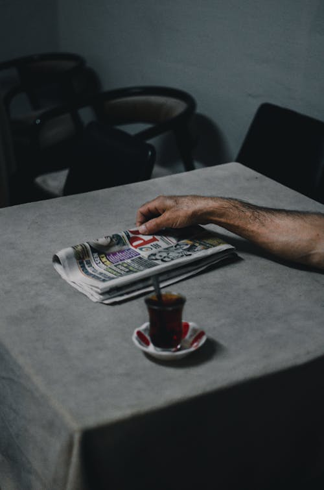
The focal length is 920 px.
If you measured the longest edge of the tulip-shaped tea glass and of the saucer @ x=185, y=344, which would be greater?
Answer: saucer
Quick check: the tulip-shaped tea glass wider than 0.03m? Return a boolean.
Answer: true
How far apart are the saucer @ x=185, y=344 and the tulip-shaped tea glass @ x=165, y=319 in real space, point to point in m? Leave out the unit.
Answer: 0.06
